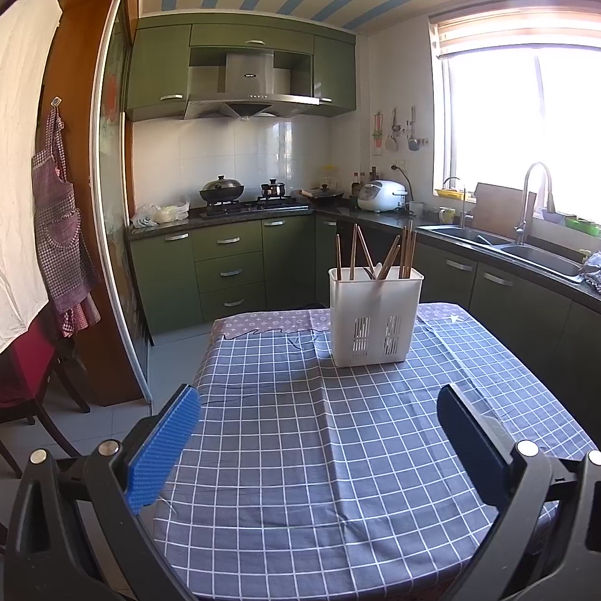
Query: In terms of width, is the white slotted utensil holder @ 374,322 larger than 300 mm? True or false?
Result: False.
Query: Assuming the white slotted utensil holder @ 374,322 stays put, should the blue checked cloth @ 344,450 be carried down or up in the picture to reach it?
Result: up
Query: Using the sink @ 522,248 as the anchor, say whether the white slotted utensil holder @ 374,322 is right or left of it in the image.
Result: left
Query: State whether the blue checked cloth @ 344,450 lies to the right or left of the sink @ 522,248 as seen in the image.
Result: left
Query: quick one: in the image, would the blue checked cloth @ 344,450 go down or up to get to the sink @ 522,248?
Result: up
Query: To get to the blue checked cloth @ 344,450, which way along the depth axis does the sink @ 522,248 move, closer to the camera or farther from it?
Result: closer
Query: Against the sink @ 522,248, is the white slotted utensil holder @ 374,322 farther from or nearer to the camera? Reply farther or closer.
Result: closer
